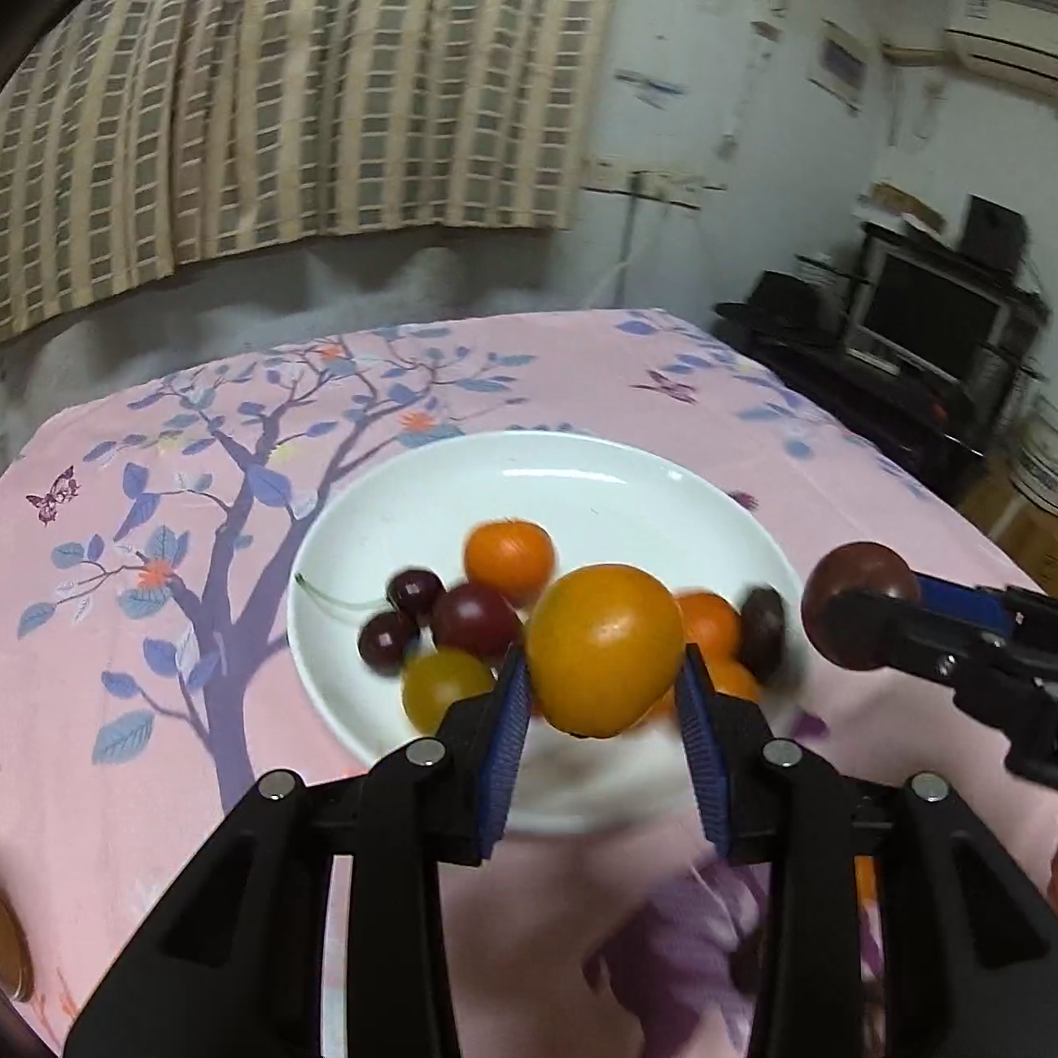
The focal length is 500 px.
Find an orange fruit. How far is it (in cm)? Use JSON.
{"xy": [606, 637], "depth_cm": 10.1}
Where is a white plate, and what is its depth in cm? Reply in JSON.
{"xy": [610, 501], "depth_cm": 32.6}
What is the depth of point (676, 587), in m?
0.280
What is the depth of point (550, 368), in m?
0.499
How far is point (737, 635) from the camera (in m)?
0.211
